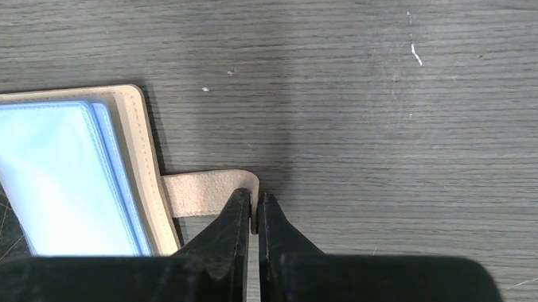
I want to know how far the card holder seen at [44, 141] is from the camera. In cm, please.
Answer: Roughly 13.7 cm.
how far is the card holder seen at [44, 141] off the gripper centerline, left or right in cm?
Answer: Looks like 8.4 cm left.
